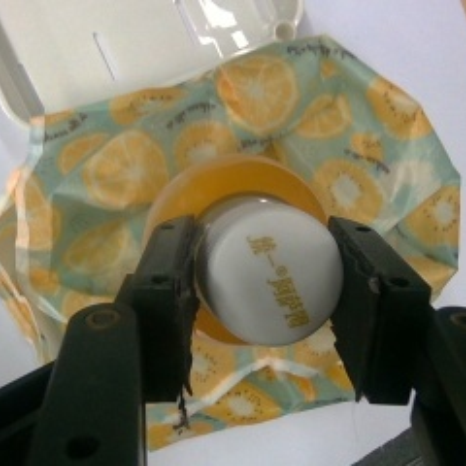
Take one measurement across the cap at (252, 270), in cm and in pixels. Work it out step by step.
Actual size ≈ 3.1 cm
Edges: (197, 270), (340, 270)
Apparent size = 340 - 197 = 143 px
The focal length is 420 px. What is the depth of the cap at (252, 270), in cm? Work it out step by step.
Distance from the camera = focal length · actual size / apparent size = 420 · 3.1 / 143 = 9.1 cm
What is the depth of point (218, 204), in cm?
12.0
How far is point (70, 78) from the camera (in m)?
0.289
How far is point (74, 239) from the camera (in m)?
0.267
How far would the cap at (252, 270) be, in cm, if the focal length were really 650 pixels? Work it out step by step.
Distance from the camera = focal length · actual size / apparent size = 650 · 3.1 / 143 = 14.1 cm
